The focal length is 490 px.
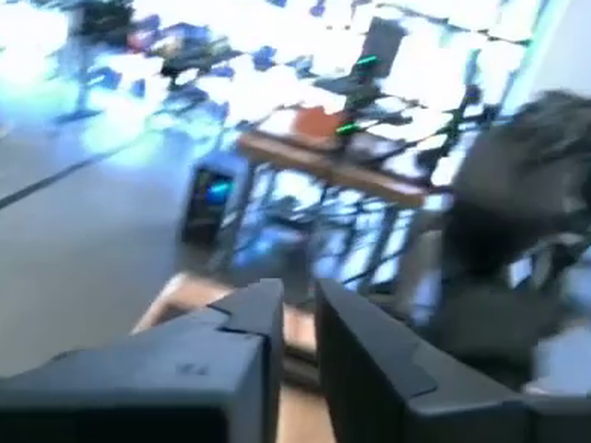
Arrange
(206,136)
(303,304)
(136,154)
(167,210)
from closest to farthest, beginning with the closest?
1. (303,304)
2. (167,210)
3. (136,154)
4. (206,136)

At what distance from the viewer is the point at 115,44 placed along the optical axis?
4054 mm

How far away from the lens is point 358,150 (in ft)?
6.54

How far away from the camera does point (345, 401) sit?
0.08 meters

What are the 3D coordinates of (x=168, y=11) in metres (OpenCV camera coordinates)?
(-1.061, -1.746, 3.965)

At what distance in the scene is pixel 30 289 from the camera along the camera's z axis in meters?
1.98

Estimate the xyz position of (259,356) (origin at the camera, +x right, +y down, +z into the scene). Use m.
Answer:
(-0.005, 0.019, 0.068)

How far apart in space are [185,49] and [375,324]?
14.192 feet

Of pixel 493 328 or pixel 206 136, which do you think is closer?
pixel 493 328

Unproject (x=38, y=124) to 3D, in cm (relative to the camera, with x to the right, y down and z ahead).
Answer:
(-213.2, -80.1, 386.5)

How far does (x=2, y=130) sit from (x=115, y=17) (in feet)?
4.35

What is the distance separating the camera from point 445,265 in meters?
0.34

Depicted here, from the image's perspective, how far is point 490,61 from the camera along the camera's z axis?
3868 millimetres

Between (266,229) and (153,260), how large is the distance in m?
0.69

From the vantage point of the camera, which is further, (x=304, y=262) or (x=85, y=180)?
(x=85, y=180)

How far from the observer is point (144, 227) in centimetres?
281.6

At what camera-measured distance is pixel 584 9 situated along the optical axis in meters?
3.64

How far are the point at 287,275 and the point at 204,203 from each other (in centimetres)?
60.2

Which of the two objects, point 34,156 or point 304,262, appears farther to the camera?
point 34,156

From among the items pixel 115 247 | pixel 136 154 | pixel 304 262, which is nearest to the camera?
pixel 115 247

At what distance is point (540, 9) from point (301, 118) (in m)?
2.59

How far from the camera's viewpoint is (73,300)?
6.569 ft

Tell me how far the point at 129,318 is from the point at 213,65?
8.734 ft
